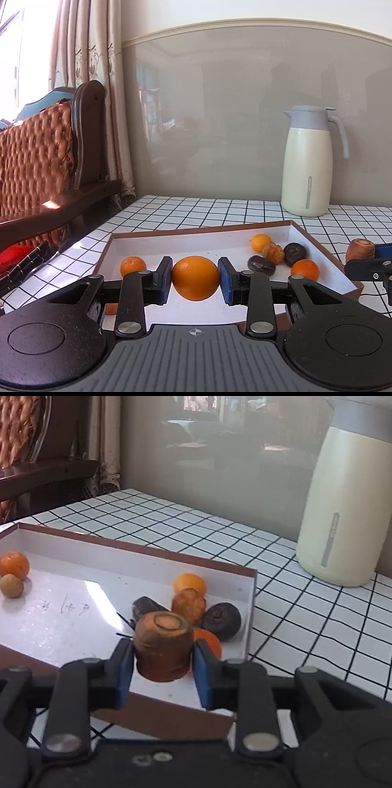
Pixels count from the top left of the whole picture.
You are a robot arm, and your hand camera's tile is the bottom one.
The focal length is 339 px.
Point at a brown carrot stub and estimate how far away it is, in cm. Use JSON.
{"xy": [163, 644], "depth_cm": 13.2}
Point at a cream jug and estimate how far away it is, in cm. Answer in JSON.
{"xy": [348, 496], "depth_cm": 39.0}
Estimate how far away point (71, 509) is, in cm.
63.7
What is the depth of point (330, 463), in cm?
40.1
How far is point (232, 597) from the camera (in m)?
0.393
